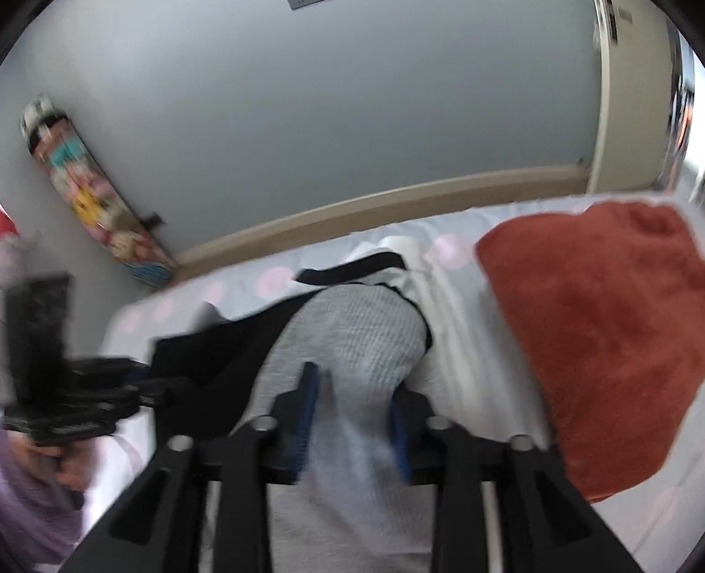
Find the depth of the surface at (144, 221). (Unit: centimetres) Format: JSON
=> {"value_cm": 124.6}
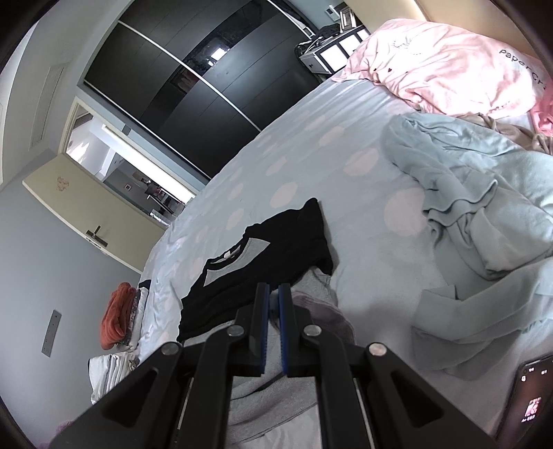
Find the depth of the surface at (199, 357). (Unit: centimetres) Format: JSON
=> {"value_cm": 6.7}
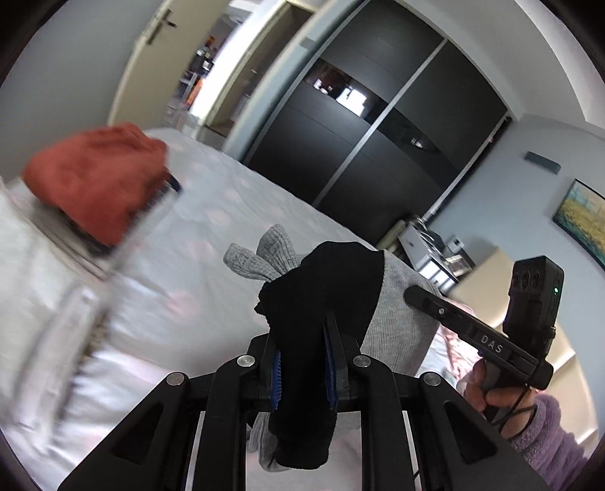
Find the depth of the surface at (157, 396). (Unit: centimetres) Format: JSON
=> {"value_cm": 5.2}
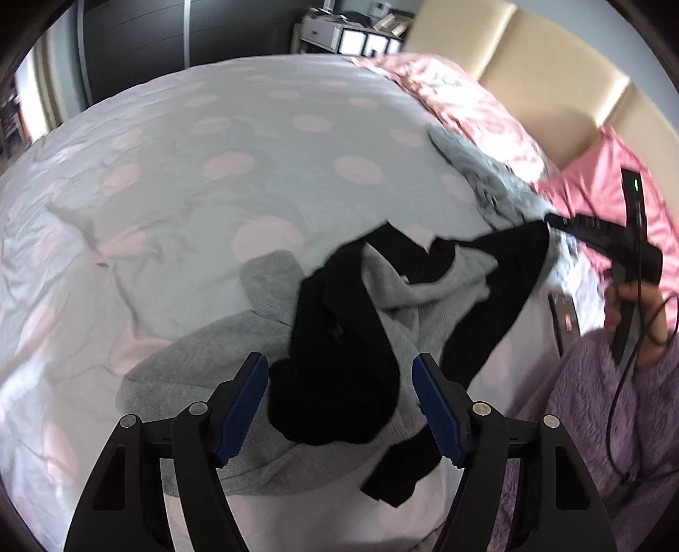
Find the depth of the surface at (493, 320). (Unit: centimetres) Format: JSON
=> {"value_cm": 25.2}
